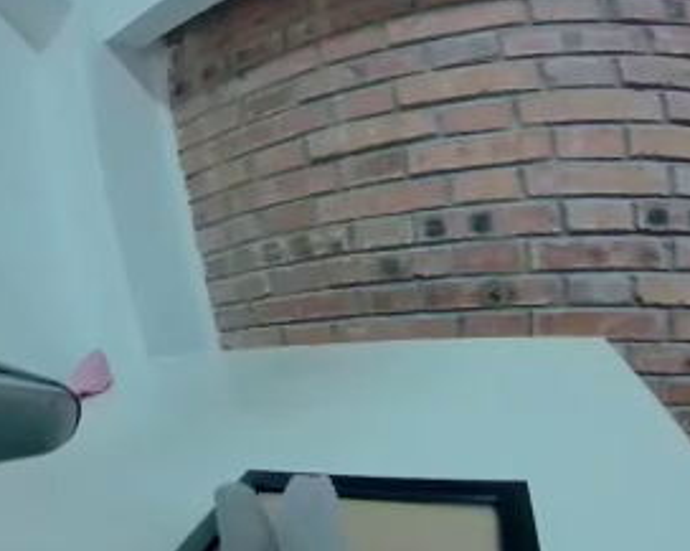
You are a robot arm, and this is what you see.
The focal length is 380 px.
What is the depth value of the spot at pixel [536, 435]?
21.6 cm
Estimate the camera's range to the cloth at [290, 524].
9.8 cm
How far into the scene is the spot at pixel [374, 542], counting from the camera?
13.2 cm
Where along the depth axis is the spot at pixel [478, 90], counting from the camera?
64.1 cm
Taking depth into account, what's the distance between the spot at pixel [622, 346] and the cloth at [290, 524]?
69.2 cm
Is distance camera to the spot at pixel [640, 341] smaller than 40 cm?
Nope
